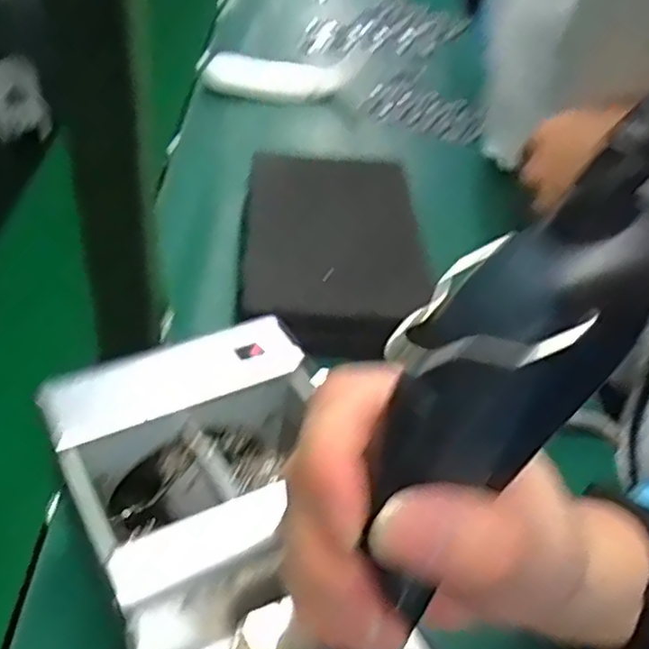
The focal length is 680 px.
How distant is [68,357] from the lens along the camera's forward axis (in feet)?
1.873

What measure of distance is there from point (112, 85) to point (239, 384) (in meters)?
0.181

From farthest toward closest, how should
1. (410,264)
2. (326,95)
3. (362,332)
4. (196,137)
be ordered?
1. (326,95)
2. (196,137)
3. (410,264)
4. (362,332)

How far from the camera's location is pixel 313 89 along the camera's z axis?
91.1 cm

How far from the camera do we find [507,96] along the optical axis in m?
0.785

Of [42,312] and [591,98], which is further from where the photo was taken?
[591,98]

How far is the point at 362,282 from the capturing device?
1.938 ft

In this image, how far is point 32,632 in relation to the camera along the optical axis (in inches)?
13.19

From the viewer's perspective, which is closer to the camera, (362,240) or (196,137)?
(362,240)

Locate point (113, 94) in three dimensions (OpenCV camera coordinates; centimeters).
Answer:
(-11.6, -12.4, 38.5)

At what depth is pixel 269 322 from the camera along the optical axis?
352mm

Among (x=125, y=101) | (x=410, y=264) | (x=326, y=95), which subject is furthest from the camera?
(x=326, y=95)

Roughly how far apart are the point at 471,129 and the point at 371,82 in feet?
0.530

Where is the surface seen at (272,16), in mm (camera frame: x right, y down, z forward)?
(-84, -466, 1122)

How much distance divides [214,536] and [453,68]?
2.951 feet

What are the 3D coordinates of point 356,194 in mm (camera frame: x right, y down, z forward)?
(29, -122, 687)

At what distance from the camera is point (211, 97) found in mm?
877

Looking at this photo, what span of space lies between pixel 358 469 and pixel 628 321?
73mm

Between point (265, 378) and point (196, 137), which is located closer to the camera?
point (265, 378)

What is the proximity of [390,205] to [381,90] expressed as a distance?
1.153 ft

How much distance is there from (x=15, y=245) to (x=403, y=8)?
2.846 feet

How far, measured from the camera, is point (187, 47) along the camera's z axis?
204.3 centimetres

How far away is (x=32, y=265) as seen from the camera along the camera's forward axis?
57.2 centimetres
